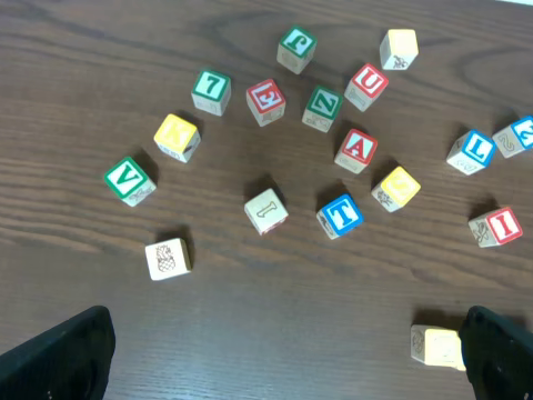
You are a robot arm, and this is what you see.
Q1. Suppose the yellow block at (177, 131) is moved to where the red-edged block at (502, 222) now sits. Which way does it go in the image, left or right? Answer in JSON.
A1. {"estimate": "right"}

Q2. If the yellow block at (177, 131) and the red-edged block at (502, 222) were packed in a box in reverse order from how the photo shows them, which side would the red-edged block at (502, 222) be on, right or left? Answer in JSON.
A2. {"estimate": "left"}

